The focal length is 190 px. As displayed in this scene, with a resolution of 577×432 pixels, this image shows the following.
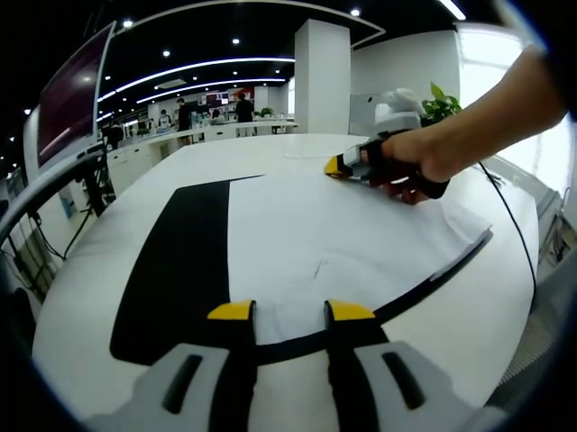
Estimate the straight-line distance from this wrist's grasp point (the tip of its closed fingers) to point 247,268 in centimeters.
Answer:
5.6

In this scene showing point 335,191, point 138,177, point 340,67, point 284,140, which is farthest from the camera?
point 340,67

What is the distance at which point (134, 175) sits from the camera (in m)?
1.738

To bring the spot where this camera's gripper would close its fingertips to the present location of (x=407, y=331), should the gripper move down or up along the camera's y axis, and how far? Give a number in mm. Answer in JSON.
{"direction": "down", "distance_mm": 23}

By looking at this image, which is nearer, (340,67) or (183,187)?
(183,187)

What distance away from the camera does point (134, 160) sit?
167.8cm

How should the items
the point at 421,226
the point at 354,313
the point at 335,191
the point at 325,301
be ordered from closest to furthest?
the point at 354,313
the point at 325,301
the point at 421,226
the point at 335,191

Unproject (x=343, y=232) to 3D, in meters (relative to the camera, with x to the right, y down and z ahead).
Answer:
(0.053, 0.017, 0.189)

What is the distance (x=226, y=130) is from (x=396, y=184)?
7.311 feet

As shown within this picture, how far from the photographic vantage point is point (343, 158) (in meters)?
0.290

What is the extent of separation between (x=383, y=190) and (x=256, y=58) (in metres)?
5.302

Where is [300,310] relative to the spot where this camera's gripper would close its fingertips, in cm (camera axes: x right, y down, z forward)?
(0.3, 0.6, 0.1)

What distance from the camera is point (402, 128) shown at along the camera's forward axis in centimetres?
20.9

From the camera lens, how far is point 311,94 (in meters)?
2.354

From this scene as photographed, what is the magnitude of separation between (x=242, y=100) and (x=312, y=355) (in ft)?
15.721

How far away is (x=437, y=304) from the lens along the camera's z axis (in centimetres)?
10.8

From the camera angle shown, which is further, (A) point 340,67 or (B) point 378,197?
(A) point 340,67

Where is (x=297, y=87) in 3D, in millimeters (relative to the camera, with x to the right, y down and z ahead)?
(101, -2116, 2621)

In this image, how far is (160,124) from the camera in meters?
4.168

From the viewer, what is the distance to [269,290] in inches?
5.24

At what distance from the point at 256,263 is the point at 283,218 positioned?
0.074 meters

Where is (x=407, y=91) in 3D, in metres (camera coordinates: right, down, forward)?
(0.174, -0.187, 0.199)

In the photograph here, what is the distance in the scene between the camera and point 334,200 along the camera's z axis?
25.2 centimetres

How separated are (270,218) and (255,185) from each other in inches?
4.31

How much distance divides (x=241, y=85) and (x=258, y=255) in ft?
23.815

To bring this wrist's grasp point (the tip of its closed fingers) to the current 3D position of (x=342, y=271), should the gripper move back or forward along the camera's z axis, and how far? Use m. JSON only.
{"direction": "forward", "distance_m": 0.030}

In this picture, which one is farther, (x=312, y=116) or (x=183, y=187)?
(x=312, y=116)
